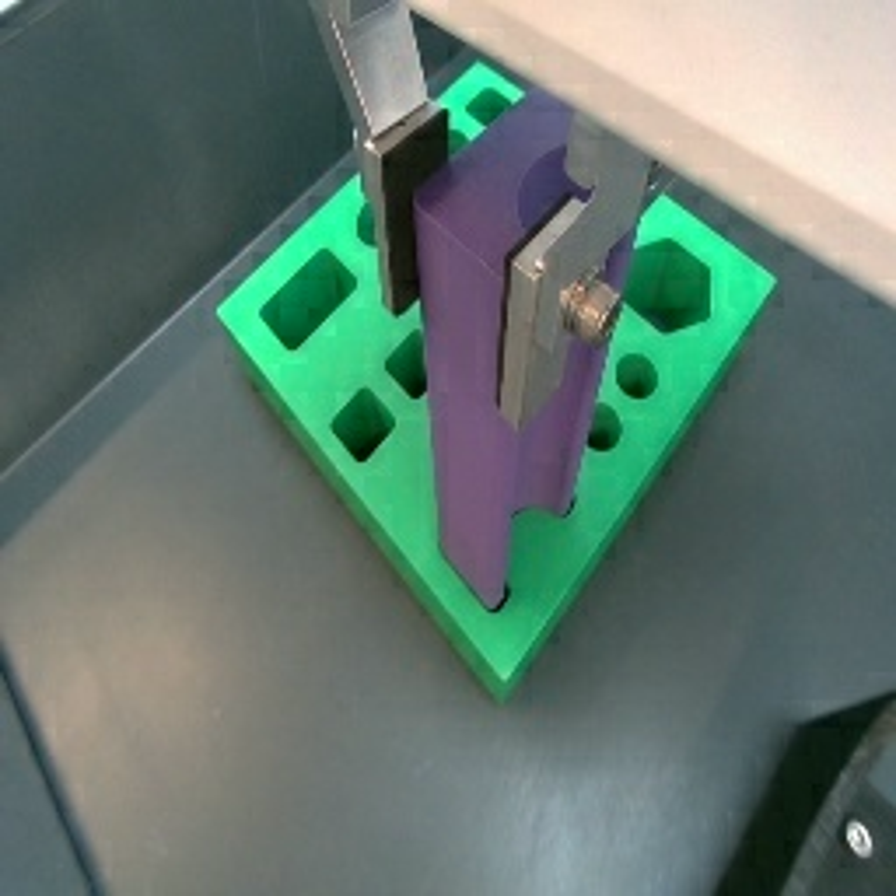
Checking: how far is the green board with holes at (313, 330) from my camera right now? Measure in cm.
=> 35.5 centimetres
